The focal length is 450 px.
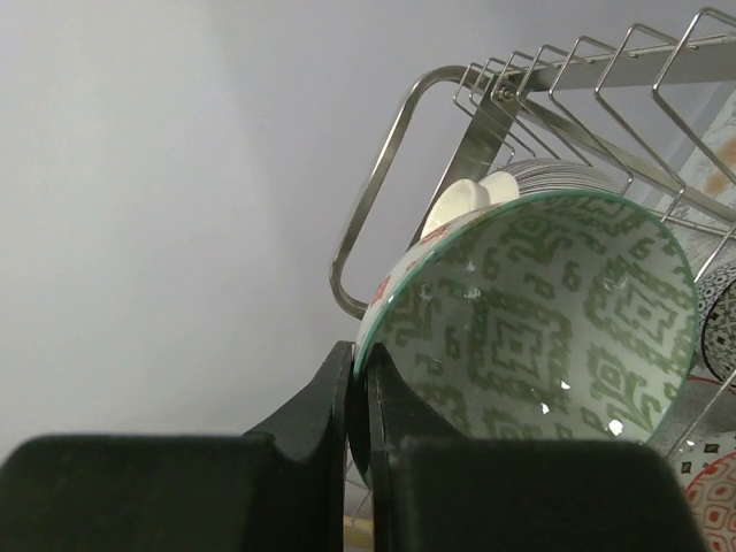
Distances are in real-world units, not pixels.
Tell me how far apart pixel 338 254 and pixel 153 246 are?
318 millimetres

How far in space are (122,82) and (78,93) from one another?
0.048 meters

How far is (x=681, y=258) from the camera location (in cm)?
13.9

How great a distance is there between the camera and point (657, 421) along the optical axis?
0.155 m

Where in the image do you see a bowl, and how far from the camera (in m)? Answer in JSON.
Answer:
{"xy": [541, 311], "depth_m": 0.178}

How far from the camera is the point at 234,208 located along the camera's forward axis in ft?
1.798

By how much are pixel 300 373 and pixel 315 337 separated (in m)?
0.063

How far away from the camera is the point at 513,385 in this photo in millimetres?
180

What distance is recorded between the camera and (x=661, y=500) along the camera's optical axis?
0.031 m

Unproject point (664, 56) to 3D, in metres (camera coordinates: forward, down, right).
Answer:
(0.177, -0.091, 0.118)

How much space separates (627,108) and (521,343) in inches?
21.35

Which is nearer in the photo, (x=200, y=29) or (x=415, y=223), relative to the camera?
(x=200, y=29)

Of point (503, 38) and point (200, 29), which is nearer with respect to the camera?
point (200, 29)

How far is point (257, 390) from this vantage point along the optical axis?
65.6 centimetres

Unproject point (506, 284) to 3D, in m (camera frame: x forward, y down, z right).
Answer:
(0.176, 0.001, 0.053)

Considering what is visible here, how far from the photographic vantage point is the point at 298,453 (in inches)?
1.71

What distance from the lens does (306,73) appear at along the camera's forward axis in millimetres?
501

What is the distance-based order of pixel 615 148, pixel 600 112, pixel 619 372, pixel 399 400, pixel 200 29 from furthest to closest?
pixel 600 112
pixel 200 29
pixel 615 148
pixel 619 372
pixel 399 400
